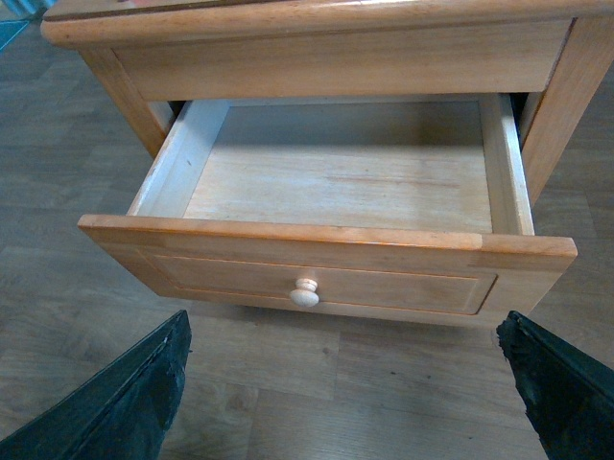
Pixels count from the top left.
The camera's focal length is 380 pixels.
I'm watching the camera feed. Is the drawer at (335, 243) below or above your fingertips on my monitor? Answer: The drawer at (335, 243) appears above the fingertips in the frame.
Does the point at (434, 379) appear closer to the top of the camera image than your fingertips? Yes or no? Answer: No.
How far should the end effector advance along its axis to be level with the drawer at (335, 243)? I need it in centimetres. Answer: About 15.2 centimetres along the axis.
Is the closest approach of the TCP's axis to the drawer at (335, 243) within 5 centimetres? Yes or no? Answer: No
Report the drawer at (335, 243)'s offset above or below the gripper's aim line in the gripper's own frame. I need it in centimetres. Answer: It's 6.9 centimetres down.
